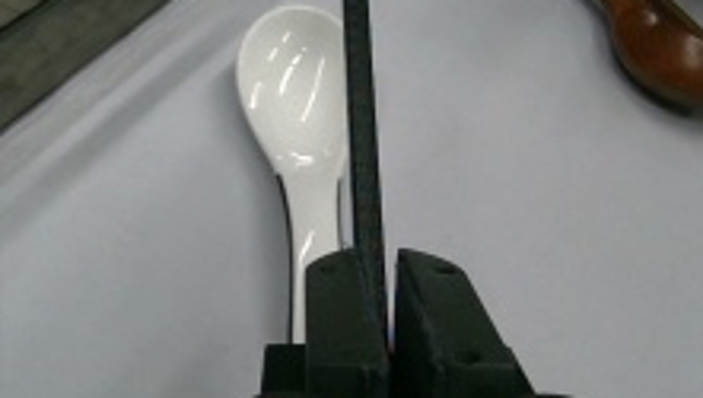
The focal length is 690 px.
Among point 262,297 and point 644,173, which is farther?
point 644,173

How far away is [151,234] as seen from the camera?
194mm

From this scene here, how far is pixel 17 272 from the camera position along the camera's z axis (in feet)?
0.587

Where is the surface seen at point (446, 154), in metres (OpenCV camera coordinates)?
(0.032, -0.014, 0.237)

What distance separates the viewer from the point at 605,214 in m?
0.230

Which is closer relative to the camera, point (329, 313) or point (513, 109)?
point (329, 313)

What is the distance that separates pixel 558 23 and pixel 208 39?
14.6 cm

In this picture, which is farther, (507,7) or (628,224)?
(507,7)

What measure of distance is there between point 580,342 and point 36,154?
16.9 cm

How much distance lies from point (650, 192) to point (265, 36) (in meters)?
0.140

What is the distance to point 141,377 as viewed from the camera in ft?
0.544

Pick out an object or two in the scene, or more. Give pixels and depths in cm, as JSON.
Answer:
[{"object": "white spoon", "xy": [294, 90], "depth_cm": 22.3}]

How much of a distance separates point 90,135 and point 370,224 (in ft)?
0.462

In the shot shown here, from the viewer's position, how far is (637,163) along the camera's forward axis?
0.819 ft

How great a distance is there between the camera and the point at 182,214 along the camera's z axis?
0.660 ft

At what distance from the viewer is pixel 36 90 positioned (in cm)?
21.5

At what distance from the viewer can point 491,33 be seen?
289 millimetres

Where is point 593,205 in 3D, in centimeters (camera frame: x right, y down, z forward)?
(7.9, 0.3, 23.2)
